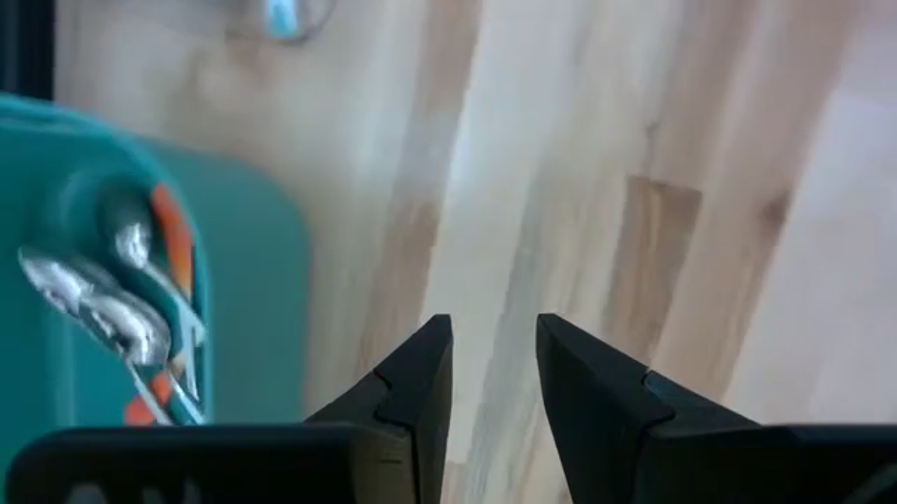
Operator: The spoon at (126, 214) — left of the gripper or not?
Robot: yes
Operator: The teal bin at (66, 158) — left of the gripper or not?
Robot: yes
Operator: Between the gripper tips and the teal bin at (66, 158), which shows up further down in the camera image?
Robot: the gripper tips
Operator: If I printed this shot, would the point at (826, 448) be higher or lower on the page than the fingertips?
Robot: lower
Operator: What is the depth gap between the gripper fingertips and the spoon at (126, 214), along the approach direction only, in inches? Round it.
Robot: 6in
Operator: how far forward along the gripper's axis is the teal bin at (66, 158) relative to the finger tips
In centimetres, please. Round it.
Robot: 14cm
